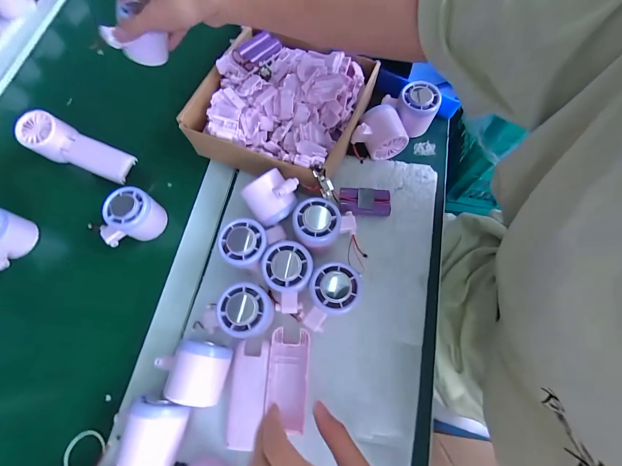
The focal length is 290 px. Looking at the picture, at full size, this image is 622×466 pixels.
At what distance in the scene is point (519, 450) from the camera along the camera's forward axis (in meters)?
0.280

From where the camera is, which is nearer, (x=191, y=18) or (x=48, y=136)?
(x=191, y=18)

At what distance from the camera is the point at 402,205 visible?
1.283 feet

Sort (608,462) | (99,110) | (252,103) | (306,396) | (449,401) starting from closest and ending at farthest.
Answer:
(608,462)
(306,396)
(252,103)
(449,401)
(99,110)

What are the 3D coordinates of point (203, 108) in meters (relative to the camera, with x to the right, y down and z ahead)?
(-0.149, -0.173, 0.407)

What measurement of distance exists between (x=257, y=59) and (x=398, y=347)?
41.0cm

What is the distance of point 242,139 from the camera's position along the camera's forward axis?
1.204 ft

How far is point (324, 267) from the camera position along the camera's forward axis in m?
0.314

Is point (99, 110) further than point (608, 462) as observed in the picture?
Yes

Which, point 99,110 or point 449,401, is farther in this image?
point 99,110

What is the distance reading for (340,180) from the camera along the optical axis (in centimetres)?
40.1

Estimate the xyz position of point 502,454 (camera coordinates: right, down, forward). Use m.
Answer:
(0.200, 0.232, 0.306)

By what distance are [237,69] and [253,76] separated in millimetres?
29

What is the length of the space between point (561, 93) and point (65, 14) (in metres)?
0.883

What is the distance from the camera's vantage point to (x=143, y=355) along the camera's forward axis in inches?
13.49

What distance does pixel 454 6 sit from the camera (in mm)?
236

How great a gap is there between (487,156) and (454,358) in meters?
0.387

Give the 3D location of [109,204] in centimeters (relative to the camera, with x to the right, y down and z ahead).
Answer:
(-24.9, -3.5, 36.1)

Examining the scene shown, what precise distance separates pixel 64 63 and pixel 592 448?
96.0 cm

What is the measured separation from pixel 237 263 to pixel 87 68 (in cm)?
63.6

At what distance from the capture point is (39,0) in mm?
579

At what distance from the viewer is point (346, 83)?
385 mm

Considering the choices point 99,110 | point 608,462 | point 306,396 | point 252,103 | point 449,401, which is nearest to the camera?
point 608,462
